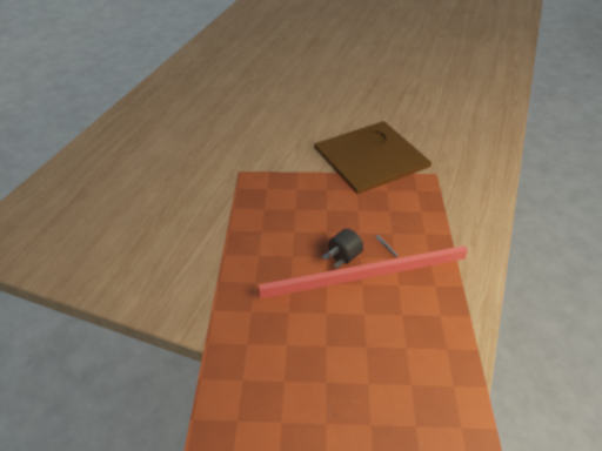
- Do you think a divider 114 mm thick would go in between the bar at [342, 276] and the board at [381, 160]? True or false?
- true
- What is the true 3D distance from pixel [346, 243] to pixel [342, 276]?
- 46 mm
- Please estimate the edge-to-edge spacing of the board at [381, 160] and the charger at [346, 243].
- 113 mm
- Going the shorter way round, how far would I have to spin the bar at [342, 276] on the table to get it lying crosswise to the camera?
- 13°
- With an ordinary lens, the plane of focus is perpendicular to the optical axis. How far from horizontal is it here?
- 45°
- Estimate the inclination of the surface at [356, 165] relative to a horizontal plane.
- 0°
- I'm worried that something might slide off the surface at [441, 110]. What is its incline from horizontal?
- 0°
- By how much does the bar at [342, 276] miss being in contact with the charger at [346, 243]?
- 9 mm
